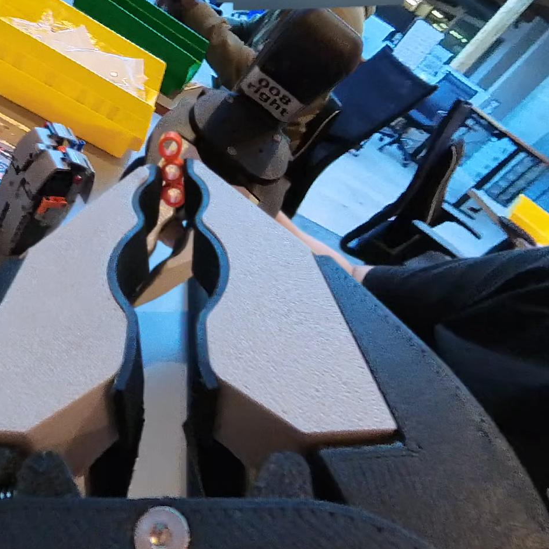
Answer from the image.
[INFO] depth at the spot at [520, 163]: 5106 mm.
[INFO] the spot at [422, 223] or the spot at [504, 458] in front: The spot at [504, 458].
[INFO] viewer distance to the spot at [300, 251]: 100 mm.
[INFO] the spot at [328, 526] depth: 57 mm.
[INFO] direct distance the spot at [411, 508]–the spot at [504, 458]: 16 mm.
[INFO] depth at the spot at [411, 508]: 65 mm.
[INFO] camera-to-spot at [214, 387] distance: 73 mm.
